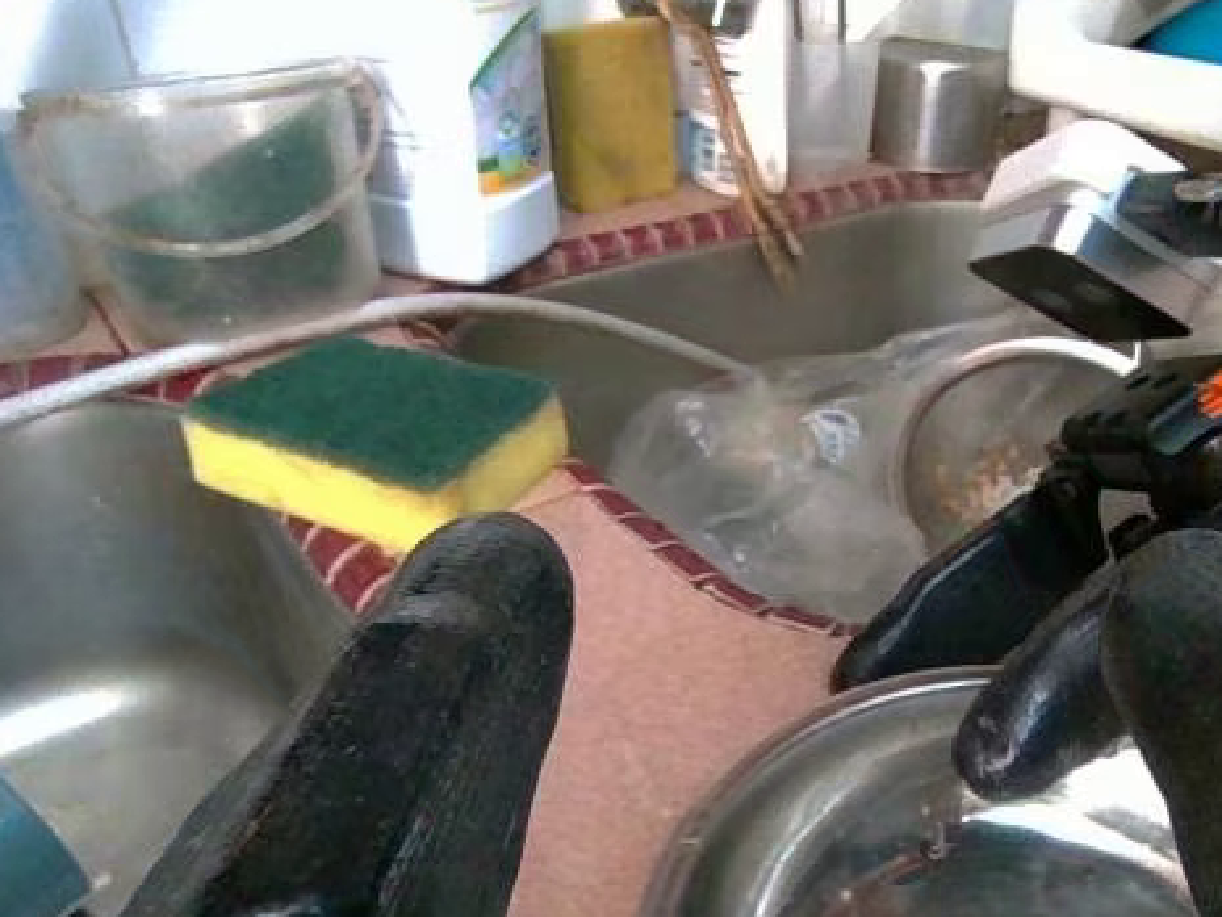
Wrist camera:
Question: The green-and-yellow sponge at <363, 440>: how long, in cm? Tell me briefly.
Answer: Probably 10.5 centimetres.

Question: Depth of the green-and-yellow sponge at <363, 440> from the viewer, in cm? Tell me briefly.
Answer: About 30.6 centimetres.

